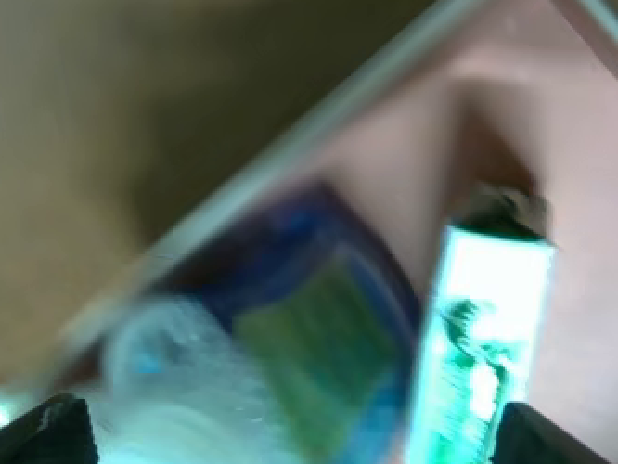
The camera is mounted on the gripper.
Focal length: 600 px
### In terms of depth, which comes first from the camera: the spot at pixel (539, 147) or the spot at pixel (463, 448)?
The spot at pixel (463, 448).

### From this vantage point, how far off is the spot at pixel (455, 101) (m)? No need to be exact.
About 0.20 meters.

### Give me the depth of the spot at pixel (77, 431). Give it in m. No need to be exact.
About 0.09 meters.

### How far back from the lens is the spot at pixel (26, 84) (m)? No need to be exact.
About 0.27 meters.

